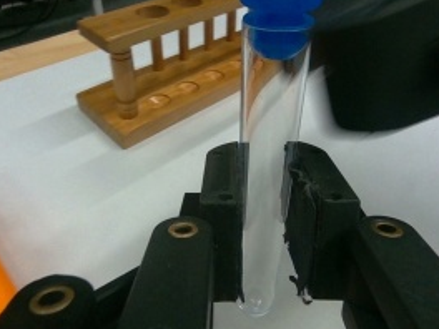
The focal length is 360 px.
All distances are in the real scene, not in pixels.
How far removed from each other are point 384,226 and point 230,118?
0.780 feet

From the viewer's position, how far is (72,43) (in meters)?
0.423

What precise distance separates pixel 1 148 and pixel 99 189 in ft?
0.288

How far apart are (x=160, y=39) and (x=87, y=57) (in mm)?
104

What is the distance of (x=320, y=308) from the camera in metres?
0.189

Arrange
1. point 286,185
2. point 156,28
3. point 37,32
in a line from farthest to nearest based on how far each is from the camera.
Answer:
point 37,32
point 156,28
point 286,185

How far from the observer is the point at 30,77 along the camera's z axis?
334 mm

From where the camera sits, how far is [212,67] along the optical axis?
330 mm

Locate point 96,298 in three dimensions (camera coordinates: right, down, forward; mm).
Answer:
(-22, 24, 66)

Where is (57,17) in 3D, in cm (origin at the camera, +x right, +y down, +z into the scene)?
(-82.8, -75.3, 185.5)

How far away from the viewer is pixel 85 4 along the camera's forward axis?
1.985 meters

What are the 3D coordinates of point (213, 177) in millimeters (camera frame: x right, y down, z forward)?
(-1, 3, 87)

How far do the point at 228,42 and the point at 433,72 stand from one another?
1.070 feet

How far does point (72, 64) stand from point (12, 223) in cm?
18.8

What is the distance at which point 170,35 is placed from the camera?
0.403m

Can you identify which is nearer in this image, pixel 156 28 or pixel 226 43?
pixel 156 28

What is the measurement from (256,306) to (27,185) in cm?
19.6

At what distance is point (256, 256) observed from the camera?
0.092 meters

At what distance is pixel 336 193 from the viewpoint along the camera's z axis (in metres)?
0.074

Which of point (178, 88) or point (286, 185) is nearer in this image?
point (286, 185)

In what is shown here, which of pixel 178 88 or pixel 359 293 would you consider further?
pixel 178 88

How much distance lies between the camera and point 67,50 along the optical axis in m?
0.412

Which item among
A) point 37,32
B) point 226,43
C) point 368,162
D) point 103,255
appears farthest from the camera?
point 37,32
